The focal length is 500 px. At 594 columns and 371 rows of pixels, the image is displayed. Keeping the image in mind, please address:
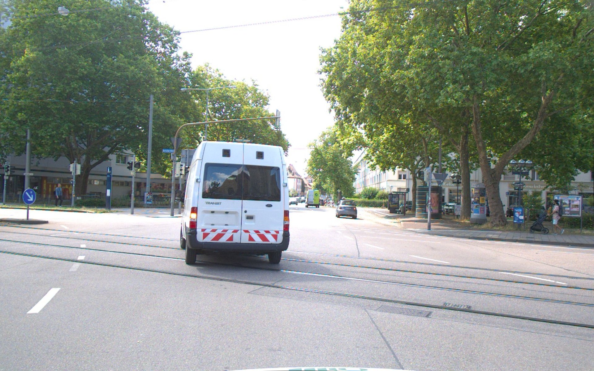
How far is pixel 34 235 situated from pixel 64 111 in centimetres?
3163

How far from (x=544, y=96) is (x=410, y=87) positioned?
1062cm

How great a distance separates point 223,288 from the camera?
7590 millimetres

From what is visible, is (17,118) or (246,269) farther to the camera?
(17,118)

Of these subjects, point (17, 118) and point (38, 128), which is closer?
point (17, 118)

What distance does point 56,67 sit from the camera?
41.4 m

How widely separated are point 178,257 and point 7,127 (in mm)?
36435

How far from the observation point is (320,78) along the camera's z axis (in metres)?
31.5

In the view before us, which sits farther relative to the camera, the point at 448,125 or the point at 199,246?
the point at 448,125

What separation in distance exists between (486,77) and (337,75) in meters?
8.12

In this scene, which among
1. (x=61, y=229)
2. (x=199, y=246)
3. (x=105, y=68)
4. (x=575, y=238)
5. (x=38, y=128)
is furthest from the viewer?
(x=38, y=128)

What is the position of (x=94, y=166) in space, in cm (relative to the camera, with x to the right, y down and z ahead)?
(-2518, -182, 6074)

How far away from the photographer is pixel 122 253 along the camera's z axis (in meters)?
11.3

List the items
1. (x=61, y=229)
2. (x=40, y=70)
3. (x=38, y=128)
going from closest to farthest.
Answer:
1. (x=61, y=229)
2. (x=40, y=70)
3. (x=38, y=128)

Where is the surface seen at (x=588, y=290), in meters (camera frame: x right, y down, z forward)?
(4.72, 1.70, 8.24)

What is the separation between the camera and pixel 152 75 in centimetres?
4271

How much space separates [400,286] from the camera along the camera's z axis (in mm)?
8074

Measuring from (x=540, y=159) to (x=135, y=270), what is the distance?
3899 centimetres

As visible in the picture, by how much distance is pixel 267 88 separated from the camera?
75322 mm

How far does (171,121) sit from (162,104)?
823 cm

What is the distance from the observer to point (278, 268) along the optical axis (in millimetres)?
9496

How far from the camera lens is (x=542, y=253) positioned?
14675mm

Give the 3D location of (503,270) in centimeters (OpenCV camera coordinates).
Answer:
(419, 175, 1035)
